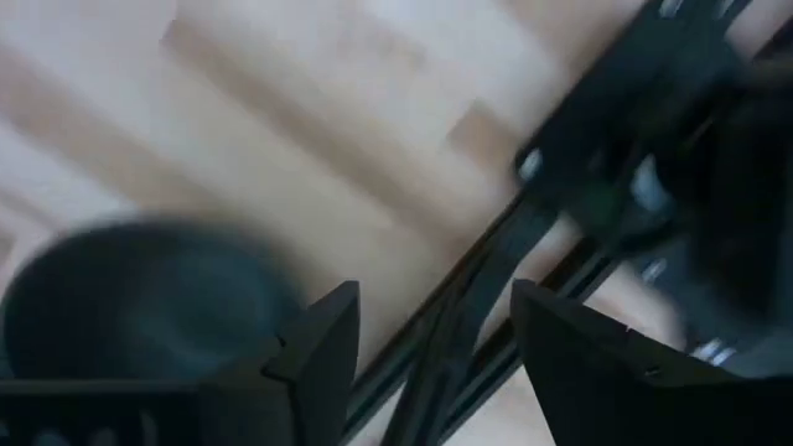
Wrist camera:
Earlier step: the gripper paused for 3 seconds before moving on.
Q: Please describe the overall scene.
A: A surface of light and medium-toned wooden strips fills the background. A dark, rounded object lies on the left, while dark bars and mechanical parts extend diagonally across the right side. Two black gripper fingers are visible at the lower edge, and much of the image is blurred.
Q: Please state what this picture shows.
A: The picture shows a blurry view past dark gripper fingers of a wooden surface with a dark, round, bowl-like object and some dark mechanical equipment on it.
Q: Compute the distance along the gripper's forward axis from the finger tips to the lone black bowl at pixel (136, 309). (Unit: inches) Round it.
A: 4 in
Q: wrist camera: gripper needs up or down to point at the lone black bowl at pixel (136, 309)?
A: Down
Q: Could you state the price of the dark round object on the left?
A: The price cannot be determined from the photo.
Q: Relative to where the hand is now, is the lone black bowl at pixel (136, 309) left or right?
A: Left
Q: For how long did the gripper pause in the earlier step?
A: 3 seconds.
